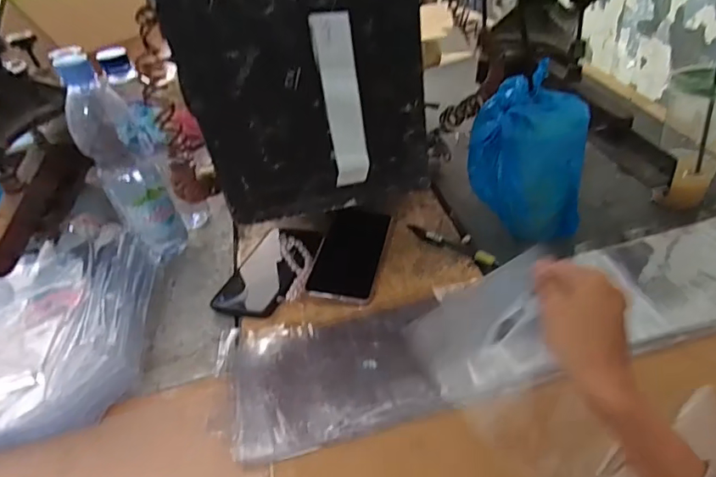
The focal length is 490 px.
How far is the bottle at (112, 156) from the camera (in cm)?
58.1
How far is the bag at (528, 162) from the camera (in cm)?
56.7
